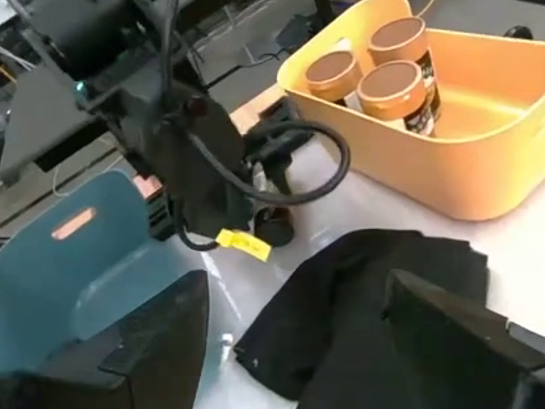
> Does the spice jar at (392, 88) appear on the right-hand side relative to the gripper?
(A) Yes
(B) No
(A) Yes
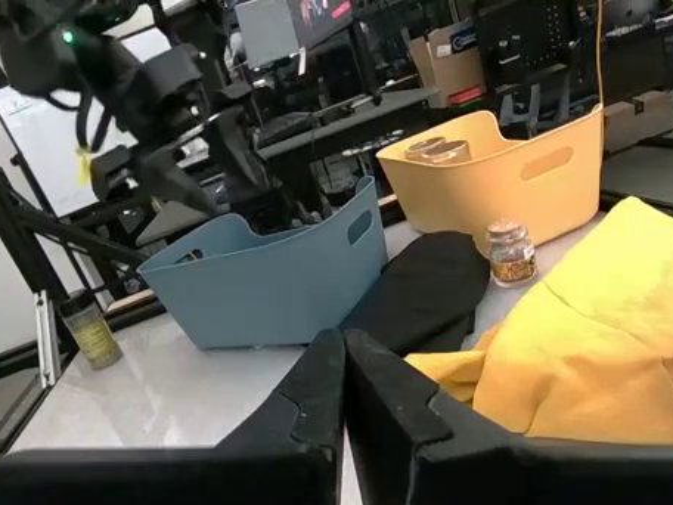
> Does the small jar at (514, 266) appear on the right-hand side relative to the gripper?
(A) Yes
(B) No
(A) Yes
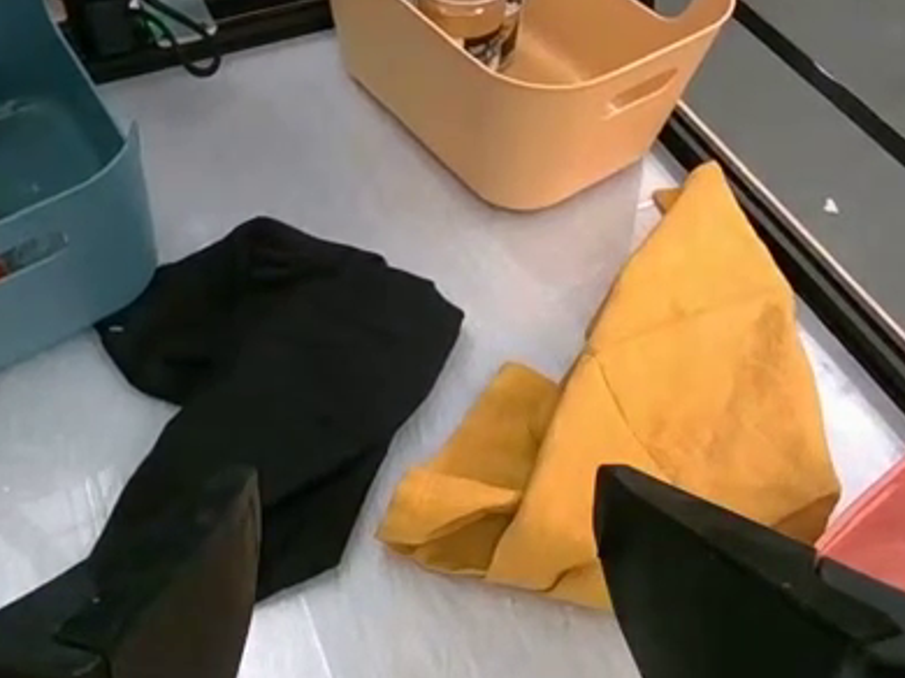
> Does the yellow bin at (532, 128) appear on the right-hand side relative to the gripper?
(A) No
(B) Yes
(B) Yes
